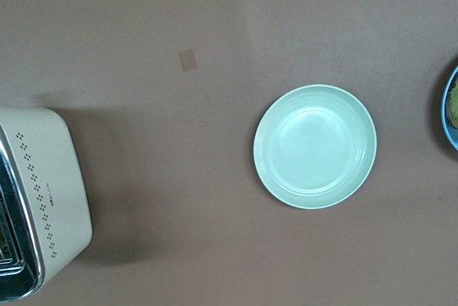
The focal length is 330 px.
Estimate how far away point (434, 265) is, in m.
0.600
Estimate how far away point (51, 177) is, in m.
0.445
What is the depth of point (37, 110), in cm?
47.9
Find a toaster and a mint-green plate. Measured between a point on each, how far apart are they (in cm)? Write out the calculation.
Toaster: pixel (18, 191), depth ≈ 38.3 cm
Mint-green plate: pixel (315, 141), depth ≈ 53.9 cm
Gap across the image ≈ 40.3 cm
Depth gap = 53.9 - 38.3 = 15.6 cm
Distance = √(gap across the image² + depth gap²) = √(40.3² + 15.6²) = 43.2 cm
